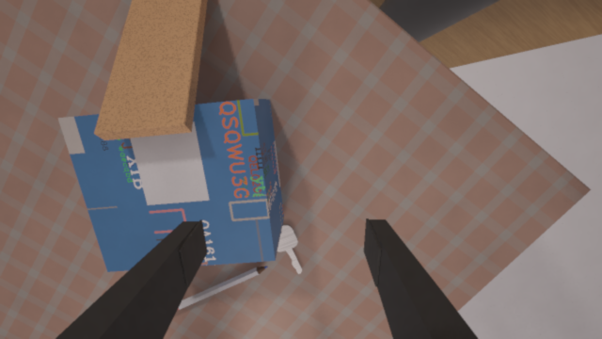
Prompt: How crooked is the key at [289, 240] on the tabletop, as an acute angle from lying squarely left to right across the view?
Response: 67 degrees.

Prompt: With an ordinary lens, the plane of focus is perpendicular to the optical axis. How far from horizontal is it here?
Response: 15 degrees.

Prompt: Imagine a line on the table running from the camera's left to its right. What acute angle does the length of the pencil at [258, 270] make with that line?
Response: 27 degrees.

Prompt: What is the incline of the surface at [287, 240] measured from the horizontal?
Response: 0 degrees.

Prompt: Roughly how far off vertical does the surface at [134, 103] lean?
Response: 53 degrees.

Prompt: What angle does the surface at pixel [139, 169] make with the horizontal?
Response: 0 degrees.

